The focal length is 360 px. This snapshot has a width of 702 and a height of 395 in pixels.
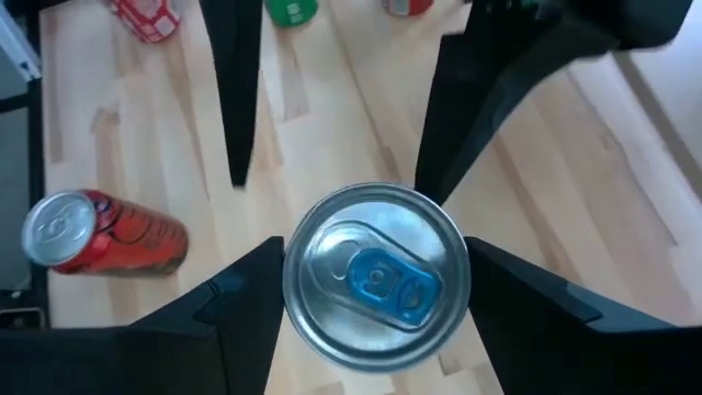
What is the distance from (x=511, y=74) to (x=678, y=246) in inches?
12.64

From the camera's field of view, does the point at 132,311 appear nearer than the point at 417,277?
No

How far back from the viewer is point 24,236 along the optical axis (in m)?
0.250

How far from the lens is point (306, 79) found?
1.323 ft

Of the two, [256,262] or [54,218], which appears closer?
[256,262]

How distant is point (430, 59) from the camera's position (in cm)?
39.2

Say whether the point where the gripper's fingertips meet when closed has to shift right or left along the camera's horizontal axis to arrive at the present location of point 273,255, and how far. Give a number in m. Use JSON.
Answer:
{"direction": "left", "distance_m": 0.030}

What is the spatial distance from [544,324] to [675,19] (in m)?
0.109

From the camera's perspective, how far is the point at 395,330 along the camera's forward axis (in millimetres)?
93

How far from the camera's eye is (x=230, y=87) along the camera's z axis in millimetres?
95

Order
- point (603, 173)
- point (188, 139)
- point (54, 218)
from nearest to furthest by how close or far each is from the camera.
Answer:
point (54, 218), point (603, 173), point (188, 139)

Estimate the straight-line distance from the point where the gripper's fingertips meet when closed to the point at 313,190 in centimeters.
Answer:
26.3

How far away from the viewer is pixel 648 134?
34.1 centimetres

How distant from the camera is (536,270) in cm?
8.2

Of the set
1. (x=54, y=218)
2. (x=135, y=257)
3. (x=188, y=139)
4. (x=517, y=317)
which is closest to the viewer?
(x=517, y=317)

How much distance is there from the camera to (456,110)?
128mm

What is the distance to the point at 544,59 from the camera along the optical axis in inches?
4.33

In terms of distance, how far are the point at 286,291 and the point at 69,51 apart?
54.6 centimetres

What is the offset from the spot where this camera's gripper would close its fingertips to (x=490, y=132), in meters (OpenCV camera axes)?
(0.037, -0.040, 0.013)

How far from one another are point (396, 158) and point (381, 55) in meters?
0.126

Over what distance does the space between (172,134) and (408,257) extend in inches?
15.24

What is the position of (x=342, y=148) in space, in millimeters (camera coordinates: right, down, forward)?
(-8, -50, 375)

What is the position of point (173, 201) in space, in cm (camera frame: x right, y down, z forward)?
(-19.0, 0.6, 38.1)

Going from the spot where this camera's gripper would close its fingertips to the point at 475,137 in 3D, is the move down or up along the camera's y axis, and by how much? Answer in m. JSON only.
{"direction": "up", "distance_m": 0.038}

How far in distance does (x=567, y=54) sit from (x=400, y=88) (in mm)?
288

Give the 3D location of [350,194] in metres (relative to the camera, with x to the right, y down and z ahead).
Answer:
(0.000, 0.000, 0.098)

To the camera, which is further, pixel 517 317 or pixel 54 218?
pixel 54 218
